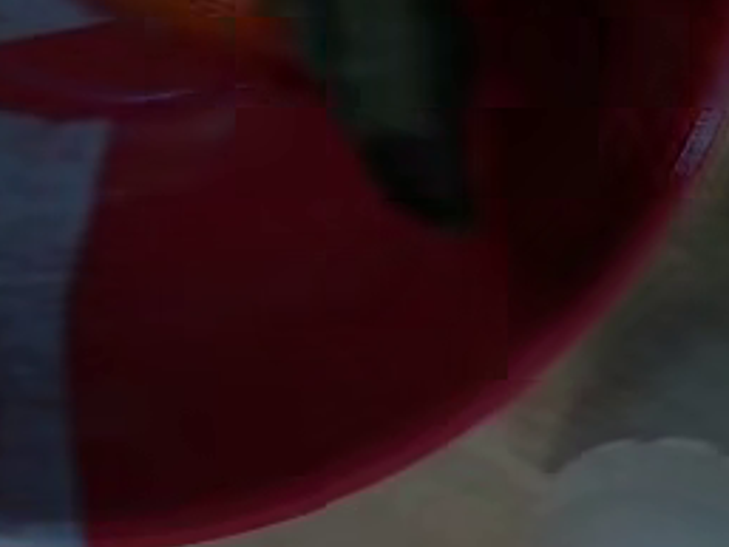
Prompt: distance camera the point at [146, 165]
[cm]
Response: About 15.2 cm.

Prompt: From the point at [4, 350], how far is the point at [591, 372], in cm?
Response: It's about 10.0 cm.

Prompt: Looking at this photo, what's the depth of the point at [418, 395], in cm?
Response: I'd say 11.2 cm.

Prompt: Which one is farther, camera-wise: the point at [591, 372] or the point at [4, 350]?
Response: Looks like the point at [591, 372].

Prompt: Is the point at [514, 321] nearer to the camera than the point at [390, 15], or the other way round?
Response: Looks like the point at [390, 15].

